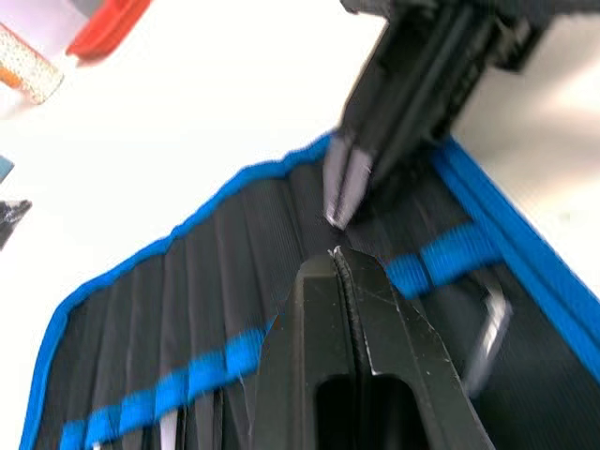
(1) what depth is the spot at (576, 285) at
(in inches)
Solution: About 3.6 in.
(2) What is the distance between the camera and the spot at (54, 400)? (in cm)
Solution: About 16.2 cm.
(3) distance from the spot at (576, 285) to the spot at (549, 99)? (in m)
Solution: About 0.063 m.
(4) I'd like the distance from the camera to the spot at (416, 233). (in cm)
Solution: About 11.6 cm.
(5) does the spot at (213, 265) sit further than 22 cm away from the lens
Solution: No.
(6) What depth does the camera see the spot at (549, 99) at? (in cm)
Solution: About 11.9 cm.
